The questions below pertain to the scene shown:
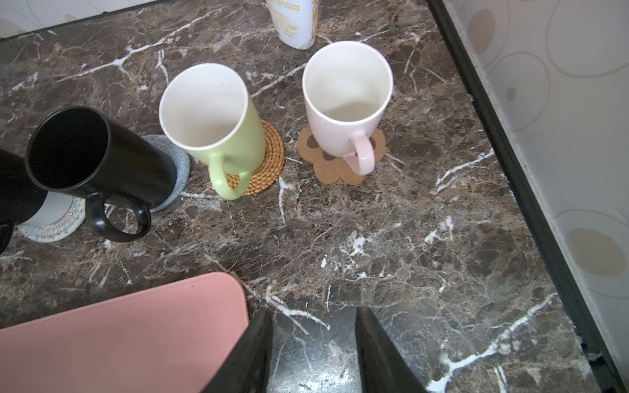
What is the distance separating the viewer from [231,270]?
274mm

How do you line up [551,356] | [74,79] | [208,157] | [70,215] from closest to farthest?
[208,157]
[551,356]
[70,215]
[74,79]

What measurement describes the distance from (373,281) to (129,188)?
0.288 m

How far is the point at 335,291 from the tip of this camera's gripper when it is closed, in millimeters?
179

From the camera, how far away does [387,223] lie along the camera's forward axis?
278mm

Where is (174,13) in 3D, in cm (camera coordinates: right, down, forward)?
(-23.3, -28.3, 36.8)

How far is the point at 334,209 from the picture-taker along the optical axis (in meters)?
0.285

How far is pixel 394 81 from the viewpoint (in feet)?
1.058

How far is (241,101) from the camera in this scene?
238 millimetres

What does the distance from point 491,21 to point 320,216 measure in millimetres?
385

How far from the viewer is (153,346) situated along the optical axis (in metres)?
0.256

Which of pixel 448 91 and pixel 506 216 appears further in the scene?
pixel 448 91

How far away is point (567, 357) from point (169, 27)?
67.7cm

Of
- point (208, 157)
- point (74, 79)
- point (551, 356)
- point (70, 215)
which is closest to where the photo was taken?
point (208, 157)

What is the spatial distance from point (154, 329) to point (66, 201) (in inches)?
8.03

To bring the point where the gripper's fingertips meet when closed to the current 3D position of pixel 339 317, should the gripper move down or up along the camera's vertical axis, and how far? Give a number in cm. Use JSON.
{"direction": "down", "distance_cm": 8.3}

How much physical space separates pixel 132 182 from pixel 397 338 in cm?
33.0

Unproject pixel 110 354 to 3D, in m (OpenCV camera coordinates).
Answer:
(-0.236, 0.173, 0.256)

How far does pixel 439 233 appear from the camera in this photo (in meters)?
0.273

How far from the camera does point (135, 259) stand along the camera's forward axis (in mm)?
282

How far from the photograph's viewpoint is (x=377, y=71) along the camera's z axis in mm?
213

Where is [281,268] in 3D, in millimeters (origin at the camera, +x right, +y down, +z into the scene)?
(-40, 84, 272)

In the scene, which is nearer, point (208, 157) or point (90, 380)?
point (208, 157)

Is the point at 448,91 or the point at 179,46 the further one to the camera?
the point at 179,46

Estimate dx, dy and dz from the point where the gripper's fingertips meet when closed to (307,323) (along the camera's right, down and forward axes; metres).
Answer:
(-0.008, 0.089, 0.162)

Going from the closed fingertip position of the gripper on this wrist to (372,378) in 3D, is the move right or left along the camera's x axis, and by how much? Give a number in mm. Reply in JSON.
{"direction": "right", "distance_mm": 19}

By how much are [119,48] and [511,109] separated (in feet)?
2.060
